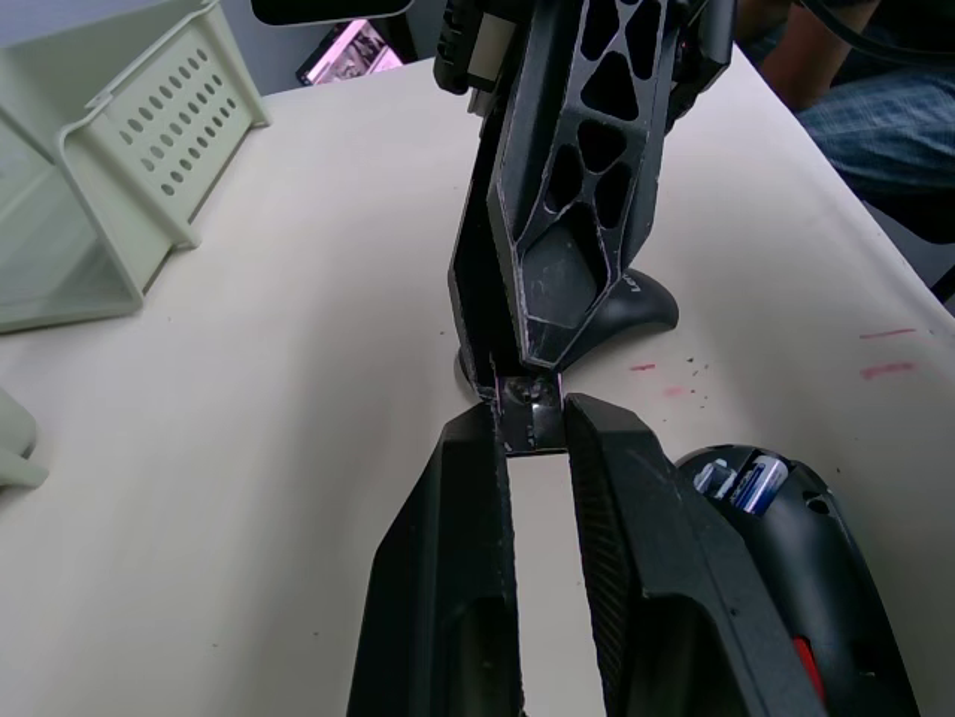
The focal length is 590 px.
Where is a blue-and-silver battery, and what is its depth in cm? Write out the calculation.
Position in the image: (751, 493)
Opposite edges: (709, 463), (776, 491)
Apparent span = sqrt((776 - 709)**2 + (491 - 463)**2) = 73 px
Physical span ~ 2.4 cm
Depth = focal length * physical span / apparent span = 590 * 2.4 / 73 = 19.4 cm
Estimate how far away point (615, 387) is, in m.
0.272
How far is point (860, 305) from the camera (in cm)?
26.9
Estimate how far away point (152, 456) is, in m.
0.318
